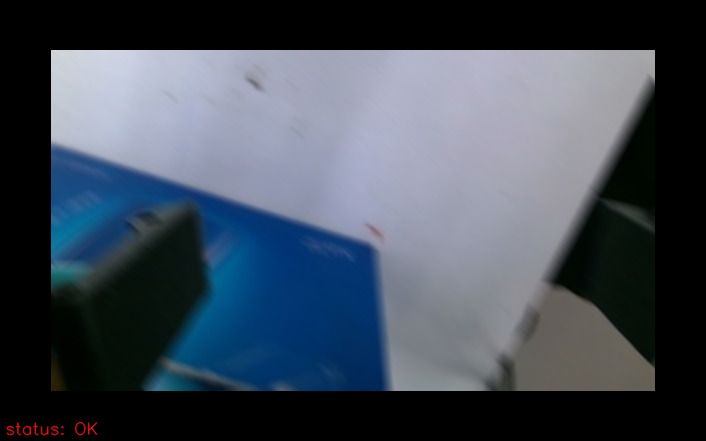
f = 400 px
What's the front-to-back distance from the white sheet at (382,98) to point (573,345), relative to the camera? 35.2in
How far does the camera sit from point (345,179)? 11.4in
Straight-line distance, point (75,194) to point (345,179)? 6.5in
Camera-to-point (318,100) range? 10.7in
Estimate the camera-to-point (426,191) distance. 11.5in
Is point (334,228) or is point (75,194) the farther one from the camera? Point (334,228)
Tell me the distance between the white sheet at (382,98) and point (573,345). 46.5in
